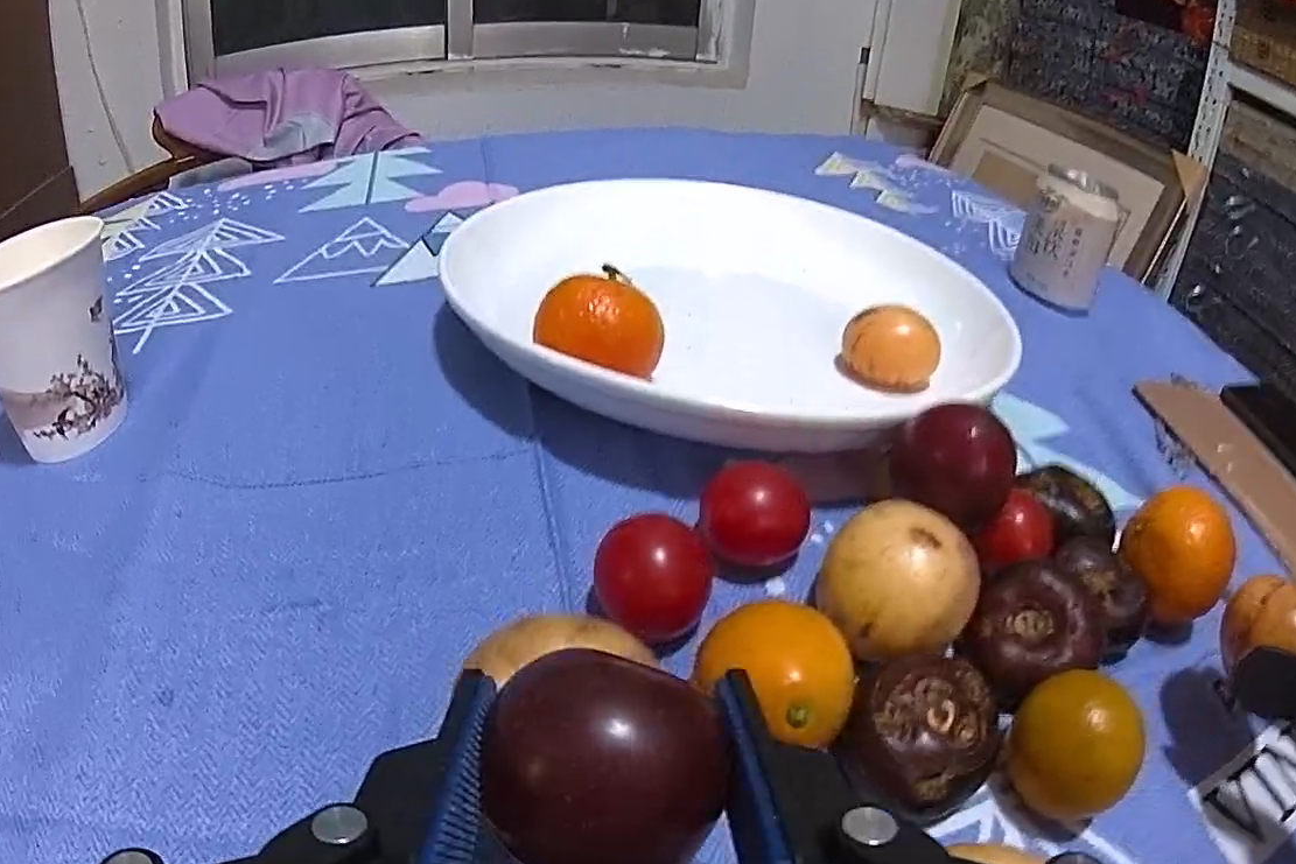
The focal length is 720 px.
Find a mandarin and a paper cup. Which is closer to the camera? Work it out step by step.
Mandarin: pixel (599, 323), depth ≈ 23.1 cm
Paper cup: pixel (34, 342), depth ≈ 19.7 cm
Comparison: 19.7 < 23.1
Closer: paper cup
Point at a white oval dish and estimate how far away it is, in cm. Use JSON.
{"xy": [728, 429], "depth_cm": 21.3}
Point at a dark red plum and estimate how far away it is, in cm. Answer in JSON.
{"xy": [604, 773], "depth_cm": 9.3}
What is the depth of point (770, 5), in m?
1.192
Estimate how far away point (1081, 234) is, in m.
0.360
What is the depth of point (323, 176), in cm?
48.3
